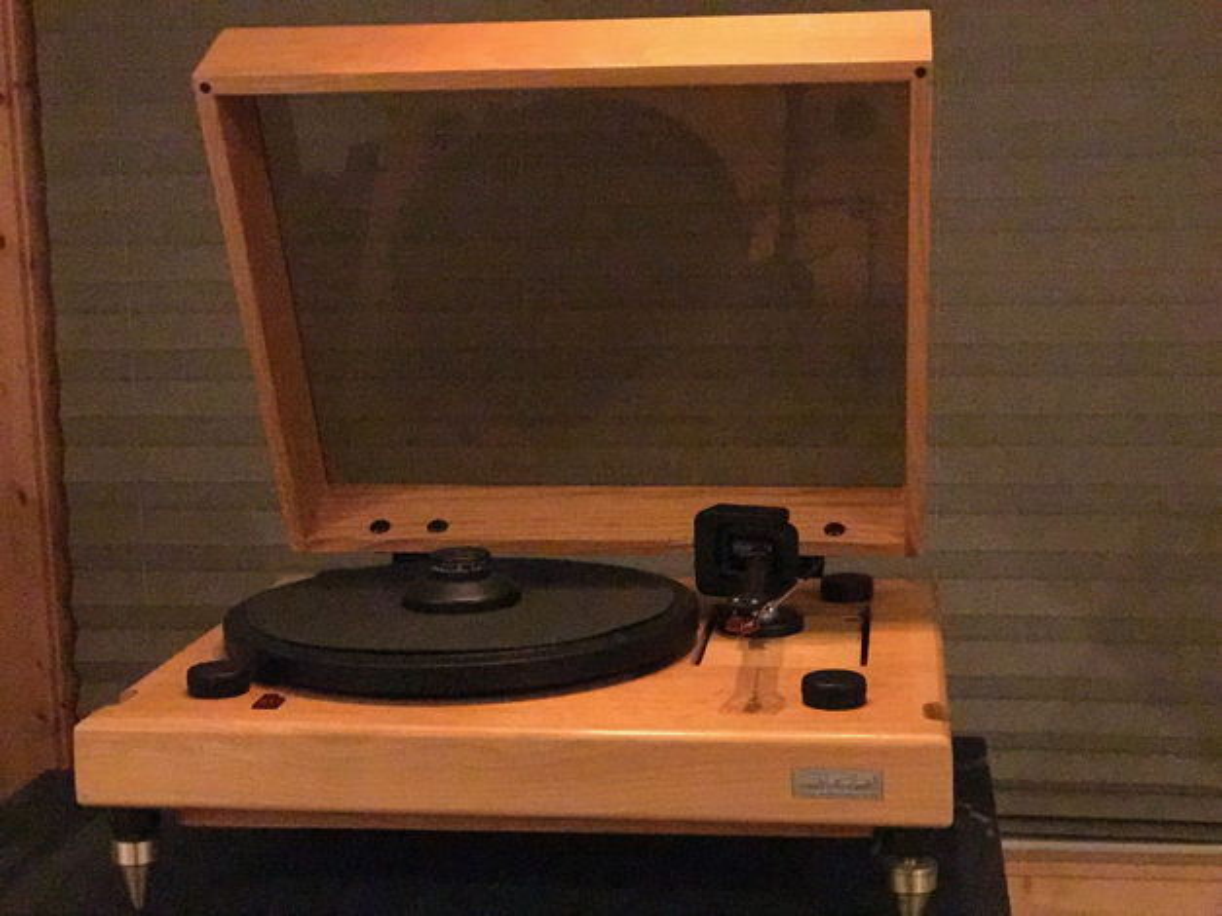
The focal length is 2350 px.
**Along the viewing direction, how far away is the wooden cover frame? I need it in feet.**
4.8 feet

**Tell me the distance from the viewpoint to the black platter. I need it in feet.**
4.8 feet

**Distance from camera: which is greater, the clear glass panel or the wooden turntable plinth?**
the clear glass panel

